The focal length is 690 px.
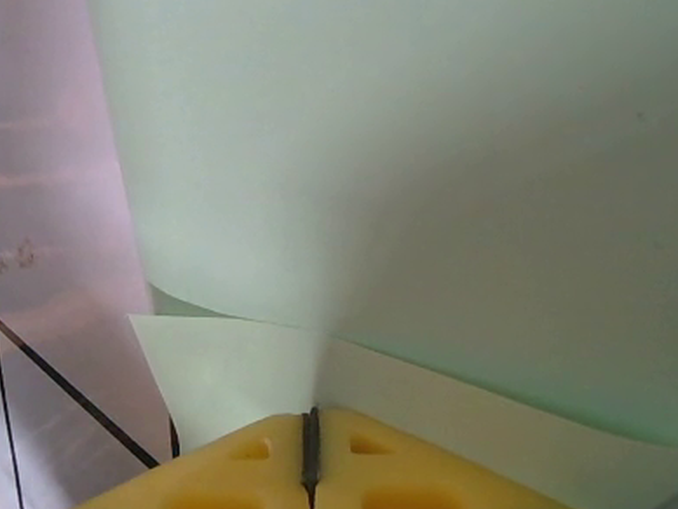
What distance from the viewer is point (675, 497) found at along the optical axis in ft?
0.213

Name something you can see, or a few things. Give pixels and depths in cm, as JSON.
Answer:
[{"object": "paper", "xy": [438, 68], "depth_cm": 6.9}]

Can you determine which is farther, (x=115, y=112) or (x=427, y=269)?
(x=115, y=112)

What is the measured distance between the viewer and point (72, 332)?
0.516 ft

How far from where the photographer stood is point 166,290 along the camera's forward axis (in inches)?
4.69

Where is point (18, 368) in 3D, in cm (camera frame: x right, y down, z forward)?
(-9.2, 3.3, 19.4)

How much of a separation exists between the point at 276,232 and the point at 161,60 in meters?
0.034

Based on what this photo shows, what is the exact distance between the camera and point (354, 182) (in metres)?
0.080

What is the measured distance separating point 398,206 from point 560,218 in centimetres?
1.9

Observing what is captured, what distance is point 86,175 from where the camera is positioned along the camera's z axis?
0.431ft

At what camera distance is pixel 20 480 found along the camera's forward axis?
0.221 meters

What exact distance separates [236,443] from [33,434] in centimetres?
14.2

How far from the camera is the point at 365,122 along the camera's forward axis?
3.06 inches

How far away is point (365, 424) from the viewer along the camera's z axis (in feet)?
0.285

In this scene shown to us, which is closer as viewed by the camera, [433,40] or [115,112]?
[433,40]

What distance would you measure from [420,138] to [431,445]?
3.5 cm

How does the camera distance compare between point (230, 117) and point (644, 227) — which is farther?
point (230, 117)

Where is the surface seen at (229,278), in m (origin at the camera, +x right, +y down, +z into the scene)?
(-0.017, 0.003, 0.104)
